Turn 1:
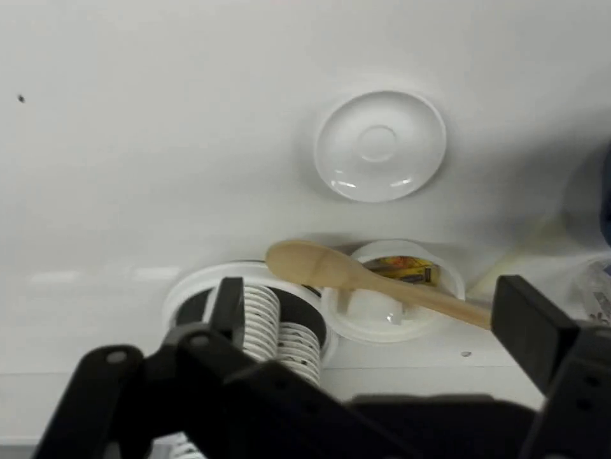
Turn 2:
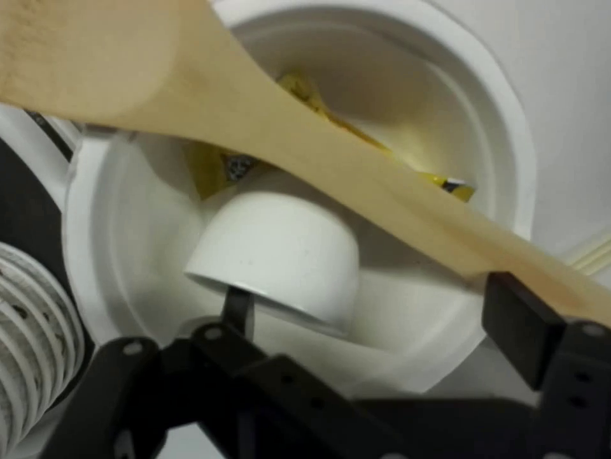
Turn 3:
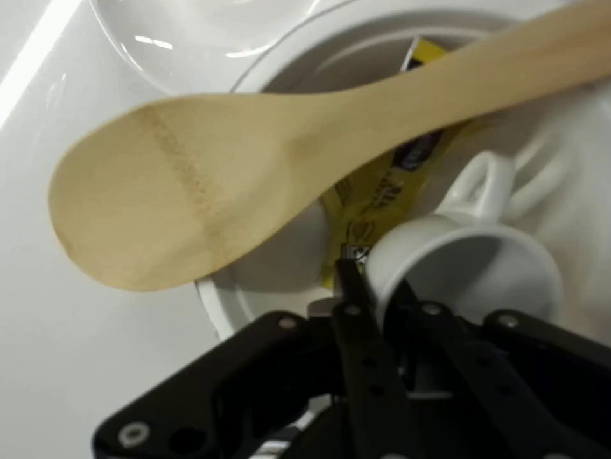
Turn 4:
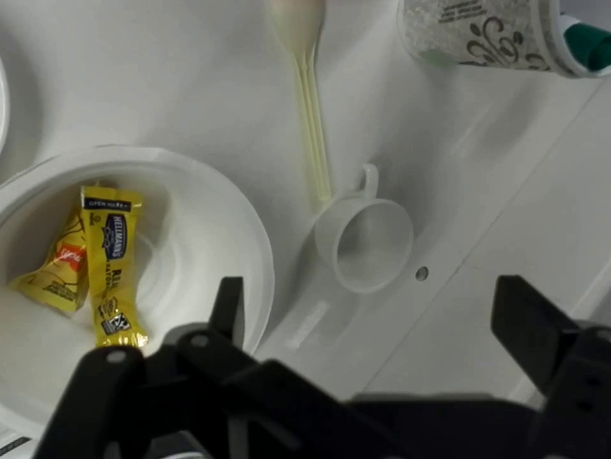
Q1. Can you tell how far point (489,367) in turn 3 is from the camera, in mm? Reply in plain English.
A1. The range from the camera to point (489,367) in turn 3 is 97 millimeters.

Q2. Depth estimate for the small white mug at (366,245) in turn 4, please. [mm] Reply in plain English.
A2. Measured from the camera, the small white mug at (366,245) in turn 4 is 324 millimeters away.

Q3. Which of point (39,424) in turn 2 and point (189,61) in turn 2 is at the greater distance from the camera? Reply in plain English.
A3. Of point (39,424) in turn 2 and point (189,61) in turn 2, the more distant from the viewpoint is point (39,424) in turn 2.

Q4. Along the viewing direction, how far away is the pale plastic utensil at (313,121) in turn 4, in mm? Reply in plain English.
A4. The photo places the pale plastic utensil at (313,121) in turn 4 at a depth of 301 millimeters.

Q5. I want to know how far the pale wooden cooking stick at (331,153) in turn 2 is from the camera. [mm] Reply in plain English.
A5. The pale wooden cooking stick at (331,153) in turn 2 appears at a camera distance of 129 millimeters.

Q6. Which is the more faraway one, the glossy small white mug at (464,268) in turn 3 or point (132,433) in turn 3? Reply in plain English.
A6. Of the glossy small white mug at (464,268) in turn 3 and point (132,433) in turn 3, the one sitting further away is the glossy small white mug at (464,268) in turn 3.

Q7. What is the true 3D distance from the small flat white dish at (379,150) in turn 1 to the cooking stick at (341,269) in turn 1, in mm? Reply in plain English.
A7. Between the small flat white dish at (379,150) in turn 1 and the cooking stick at (341,269) in turn 1, the distance is 122 millimeters.

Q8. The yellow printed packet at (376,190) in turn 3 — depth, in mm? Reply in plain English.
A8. The yellow printed packet at (376,190) in turn 3 lies at roughly 190 millimeters from the camera.

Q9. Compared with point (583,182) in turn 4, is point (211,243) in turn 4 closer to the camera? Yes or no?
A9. Yes.

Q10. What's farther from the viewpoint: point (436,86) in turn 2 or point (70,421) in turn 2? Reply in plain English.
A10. Of point (436,86) in turn 2 and point (70,421) in turn 2, the one farther from the camera is point (436,86) in turn 2.

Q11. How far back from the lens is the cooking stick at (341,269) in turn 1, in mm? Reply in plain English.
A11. The distance from the camera to the cooking stick at (341,269) in turn 1 is 467 millimeters.

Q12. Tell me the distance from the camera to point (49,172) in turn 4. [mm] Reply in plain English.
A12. The camera's distance to point (49,172) in turn 4 comes out to 188 millimeters.

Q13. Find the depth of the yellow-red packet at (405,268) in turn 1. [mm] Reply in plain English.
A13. Along the camera's viewing axis, the yellow-red packet at (405,268) in turn 1 is 502 millimeters out.

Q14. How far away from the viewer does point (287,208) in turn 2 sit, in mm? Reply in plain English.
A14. The range from the camera to point (287,208) in turn 2 is 145 millimeters.

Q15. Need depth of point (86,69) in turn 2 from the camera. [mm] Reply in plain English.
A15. The photo places point (86,69) in turn 2 at a depth of 127 millimeters.

